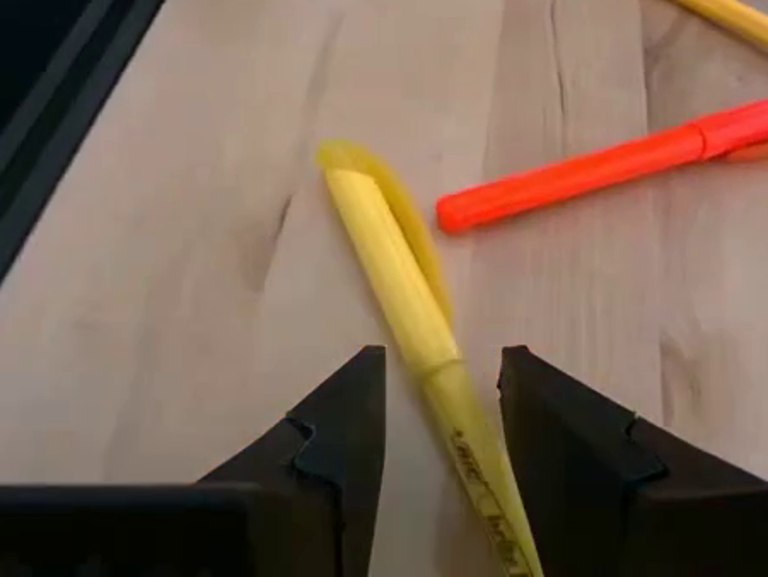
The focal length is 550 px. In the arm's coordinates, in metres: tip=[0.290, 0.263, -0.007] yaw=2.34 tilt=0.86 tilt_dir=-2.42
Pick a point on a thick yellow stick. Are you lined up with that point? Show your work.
Thick yellow stick: pixel (388, 262)
Where the gripper would land if lowered vertically: (451, 372)
Error right in the picture ≈ -0.013 m
Error up in the picture ≈ 0.024 m
Picture right, in the arm's axes = (cos(yaw), sin(yaw)) = (cos(2.34), sin(2.34)) = (-0.696, 0.718)
Picture up, in the arm's axes = (-sin(yaw), cos(yaw)) = (-0.718, -0.696)
Move = error right * picture right + error up * picture up = -0.013 * (-0.696, 0.718) + 0.024 * (-0.718, -0.696) = (-0.008, -0.026) m
New position = tip + move = (0.290, 0.263) + (-0.008, -0.026) = (0.282, 0.237) m
Distance to move = sqrt((-0.008)^2 + (-0.026)^2) = 0.027 m
Lined up (within 0.02 m)? 0.027 >= 0.02, so no
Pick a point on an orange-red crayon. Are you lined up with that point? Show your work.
Orange-red crayon: pixel (640, 147)
Where the gripper would land if lowered vertically: (451, 372)
Error right in the picture ≈ 0.053 m
Error up in the picture ≈ 0.062 m
Picture right, in the arm's axes = (cos(yaw), sin(yaw)) = (cos(2.34), sin(2.34)) = (-0.696, 0.718)
Picture up, in the arm's axes = (-sin(yaw), cos(yaw)) = (-0.718, -0.696)
Move = error right * picture right + error up * picture up = 0.053 * (-0.696, 0.718) + 0.062 * (-0.718, -0.696) = (-0.081, -0.005) m
New position = tip + move = (0.290, 0.263) + (-0.081, -0.005) = (0.209, 0.258) m
Distance to move = sqrt((-0.081)^2 + (-0.005)^2) = 0.081 m
Lined up (within 0.02 m)? 0.081 >= 0.02, so no
